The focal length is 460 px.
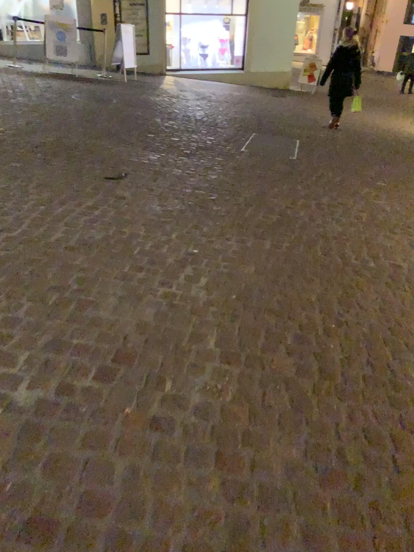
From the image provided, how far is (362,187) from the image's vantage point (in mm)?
4453

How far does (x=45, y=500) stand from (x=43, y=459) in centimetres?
14

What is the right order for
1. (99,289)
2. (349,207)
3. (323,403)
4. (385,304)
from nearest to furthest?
(323,403)
(99,289)
(385,304)
(349,207)

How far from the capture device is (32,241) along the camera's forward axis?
2.64 metres

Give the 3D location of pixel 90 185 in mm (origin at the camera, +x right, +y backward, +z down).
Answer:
(-921, -3633, -674)

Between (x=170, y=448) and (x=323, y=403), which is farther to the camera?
(x=323, y=403)

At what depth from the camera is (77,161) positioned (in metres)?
4.20

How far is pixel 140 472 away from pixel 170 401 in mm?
311

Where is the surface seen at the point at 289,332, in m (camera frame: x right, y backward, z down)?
(0.38, -2.10, 0.29)

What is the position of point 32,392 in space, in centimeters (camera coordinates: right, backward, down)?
(-61, -160, 43)

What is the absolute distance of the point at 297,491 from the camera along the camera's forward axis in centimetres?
136

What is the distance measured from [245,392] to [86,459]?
620 millimetres

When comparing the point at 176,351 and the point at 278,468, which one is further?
the point at 176,351

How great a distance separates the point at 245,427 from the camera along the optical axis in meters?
1.56

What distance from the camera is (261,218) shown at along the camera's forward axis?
3385mm

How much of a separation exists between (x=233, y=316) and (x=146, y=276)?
1.80 feet

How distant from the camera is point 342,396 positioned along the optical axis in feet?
5.76

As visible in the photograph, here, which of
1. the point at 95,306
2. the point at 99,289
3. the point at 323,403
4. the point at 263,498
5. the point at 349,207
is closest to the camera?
the point at 263,498

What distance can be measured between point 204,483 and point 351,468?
486 millimetres

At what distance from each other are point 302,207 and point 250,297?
1.64 m

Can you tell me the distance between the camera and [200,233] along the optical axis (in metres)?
3.00

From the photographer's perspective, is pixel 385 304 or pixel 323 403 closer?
pixel 323 403

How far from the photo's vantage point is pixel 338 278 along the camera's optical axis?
2.65m
